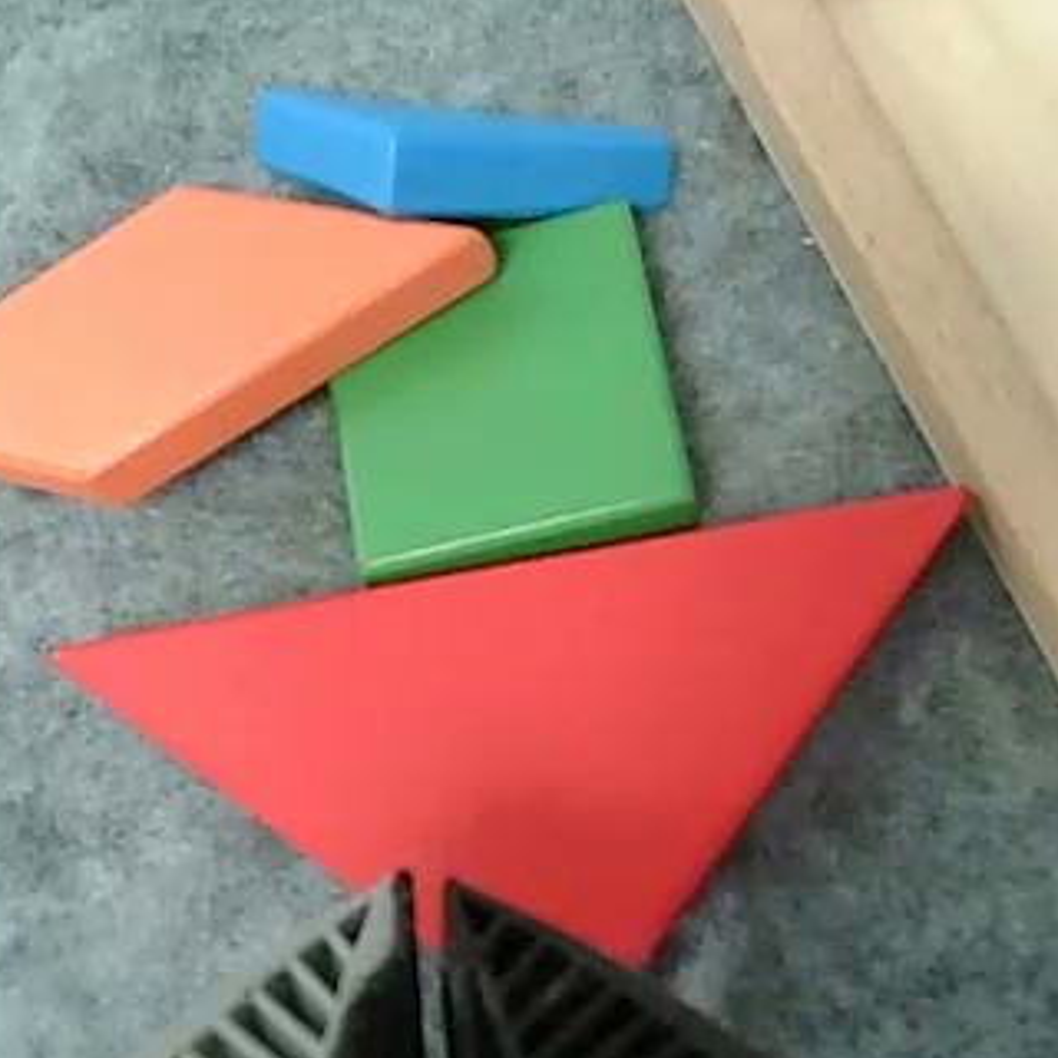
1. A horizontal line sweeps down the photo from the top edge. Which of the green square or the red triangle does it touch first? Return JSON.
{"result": "the green square"}
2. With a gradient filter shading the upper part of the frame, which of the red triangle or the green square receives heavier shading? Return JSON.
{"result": "the green square"}
